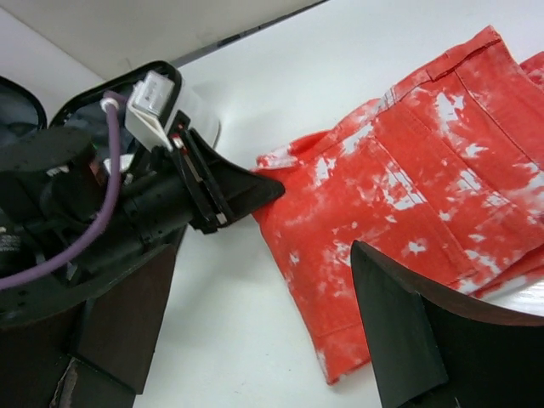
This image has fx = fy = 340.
**Question:** Estimate how far from the lens point 82,237 is. Measure in inches. Leave out the unit.
**Answer:** 9.7

**Question:** What's the depth to point 501,247, in inches? Leave out the unit.
**Answer:** 9.2

**Question:** Which is farther from the spot the photo was taken from, the folded red-and-white patterned garment located at 425,170 or point 17,260?
**Answer:** folded red-and-white patterned garment located at 425,170

**Question:** What's the length of the vector from point 47,195 to the folded red-and-white patterned garment located at 425,170, in inches? Leave out the unit.
**Answer:** 11.5

**Question:** How far off is point 150,138 from point 82,237, in inches? Leave out the unit.
**Answer:** 4.5

**Question:** Give me the difference in range between point 150,138 and point 43,268, the first being farther. Measure in inches. Leave out the unit.
**Answer:** 3.1

